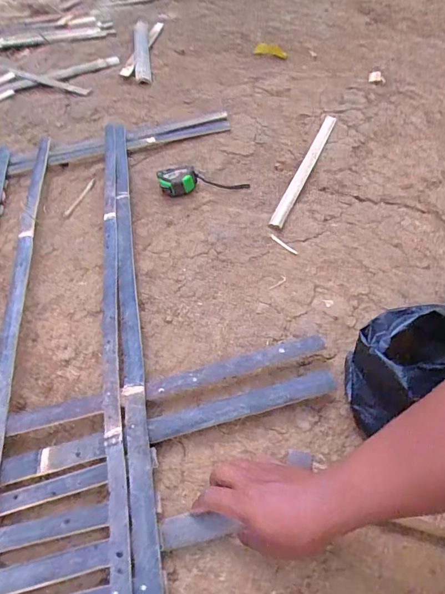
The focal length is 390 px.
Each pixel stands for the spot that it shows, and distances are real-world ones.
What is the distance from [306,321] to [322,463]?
0.211 m

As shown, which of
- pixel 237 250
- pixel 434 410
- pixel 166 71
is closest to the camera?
pixel 434 410

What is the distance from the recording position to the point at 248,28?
1349 mm

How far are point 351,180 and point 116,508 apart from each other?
0.723 meters

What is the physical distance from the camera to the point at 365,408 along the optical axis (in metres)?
0.479

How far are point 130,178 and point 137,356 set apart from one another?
19.84 inches

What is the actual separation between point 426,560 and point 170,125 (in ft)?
3.260

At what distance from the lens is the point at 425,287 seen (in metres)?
0.640

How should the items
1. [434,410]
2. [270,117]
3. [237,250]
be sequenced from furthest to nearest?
[270,117] > [237,250] > [434,410]

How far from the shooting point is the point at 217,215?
77.5 centimetres

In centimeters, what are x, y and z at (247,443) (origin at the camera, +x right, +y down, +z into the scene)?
(3.2, 18.8, 49.9)

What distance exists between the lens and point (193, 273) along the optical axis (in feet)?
2.254

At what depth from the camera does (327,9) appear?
1351mm

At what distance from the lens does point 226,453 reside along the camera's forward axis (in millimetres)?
495

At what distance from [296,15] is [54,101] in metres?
0.911

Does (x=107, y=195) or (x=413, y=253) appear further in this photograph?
(x=107, y=195)

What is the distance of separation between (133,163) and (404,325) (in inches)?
28.77

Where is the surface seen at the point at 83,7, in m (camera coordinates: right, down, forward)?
(-0.579, -1.206, 1.627)

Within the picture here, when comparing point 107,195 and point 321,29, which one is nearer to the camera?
point 107,195

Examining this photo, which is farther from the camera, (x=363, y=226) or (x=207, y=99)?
(x=207, y=99)

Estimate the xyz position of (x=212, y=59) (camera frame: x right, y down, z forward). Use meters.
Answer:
(-0.033, -0.754, 1.237)

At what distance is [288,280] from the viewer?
26.39 inches

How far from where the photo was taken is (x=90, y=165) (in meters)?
0.943
